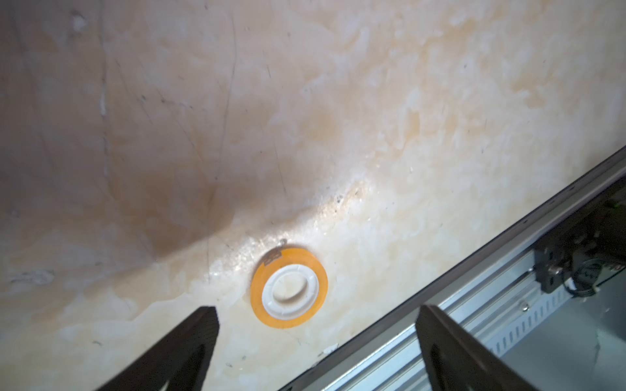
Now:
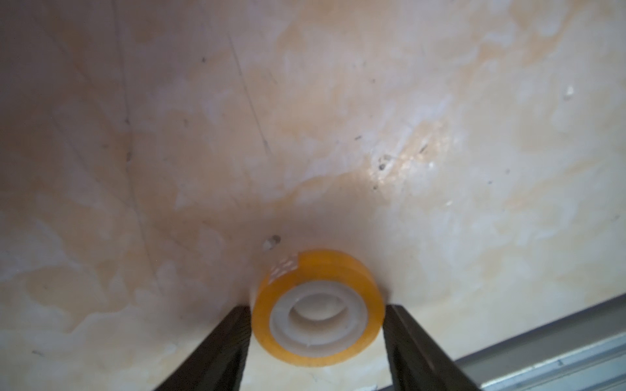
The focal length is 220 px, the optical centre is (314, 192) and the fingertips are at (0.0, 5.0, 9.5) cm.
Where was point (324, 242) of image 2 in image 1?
[310, 241]
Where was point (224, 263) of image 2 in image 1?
[253, 257]
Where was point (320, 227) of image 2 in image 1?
[308, 233]
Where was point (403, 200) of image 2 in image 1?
[349, 217]
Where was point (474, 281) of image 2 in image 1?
[386, 261]
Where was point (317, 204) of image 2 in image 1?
[307, 220]
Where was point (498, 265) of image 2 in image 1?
[396, 251]
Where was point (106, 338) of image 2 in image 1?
[158, 323]
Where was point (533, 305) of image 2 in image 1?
[416, 275]
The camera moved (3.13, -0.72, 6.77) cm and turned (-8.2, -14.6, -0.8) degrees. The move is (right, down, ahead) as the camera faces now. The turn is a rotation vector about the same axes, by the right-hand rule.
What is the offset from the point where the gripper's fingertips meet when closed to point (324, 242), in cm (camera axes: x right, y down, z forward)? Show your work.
In image 1: (310, 241)
Lens distortion: small
Without the rotation = (310, 241) rotated by (8.2, 14.6, 0.8) degrees = (366, 210)
Shift in x = 366 - 324 = 42 px
Pixels from centre = 366 - 314 = 52 px
Depth = (focal length × move right - pixels from centre × move ahead) / shift = (220 × 3.13 - 52 × 6.77) / 42 = (688.6 - 352.04) / 42 = 336.56 / 42 = 8.0 cm
Right of the camera = (x - centre x) × depth / focal length = (324 - 314) × 8.0 / 220 = 0.4 cm
Down from the camera = (y - centre y) × depth / focal length = (242 - 192) × 8.0 / 220 = 1.8 cm
Offset = (right, down, depth) - fingertips = (0.4, 1.8, 8.0) - (0.0, 5.0, 9.5) = (0.4, -3.2, -1.5) cm
Between the fingers? no
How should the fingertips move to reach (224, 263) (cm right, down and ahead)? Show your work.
In image 1: (253, 257)
Lens distortion: small
Without the rotation = (253, 257) rotated by (8.2, 14.6, 0.8) degrees = (311, 222)
Shift in x = 311 - 224 = 87 px
Pixels from centre = 311 - 314 = -3 px
Depth = (focal length × move right - pixels from centre × move ahead) / shift = (220 × 3.13 - (-3) × 6.77) / 87 = (688.6 - (-20.31)) / 87 = 708.91 / 87 = 8.1 cm
Right of the camera = (x - centre x) × depth / focal length = (224 - 314) × 8.1 / 220 = -3.3 cm
Down from the camera = (y - centre y) × depth / focal length = (263 - 192) × 8.1 / 220 = 2.6 cm
Offset = (right, down, depth) - fingertips = (-3.3, 2.6, 8.1) - (0.0, 5.0, 9.5) = (-3.3, -2.4, -1.4) cm
Between the fingers? no
